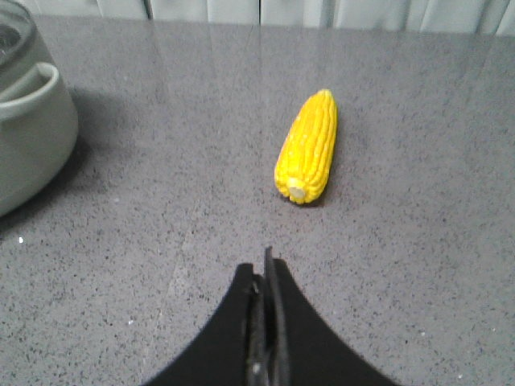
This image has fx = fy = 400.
Input: A vertical line sweeps across the photo from left to right. Which does it reach last, the corn or the lid?
Output: the corn
Input: With x set to the lid's center column, would img[:, :x] contain the corn's center?
Output: no
Input: When handing tools across in bottom-to-top image order, which of the corn or the lid passes over last?
Output: the lid
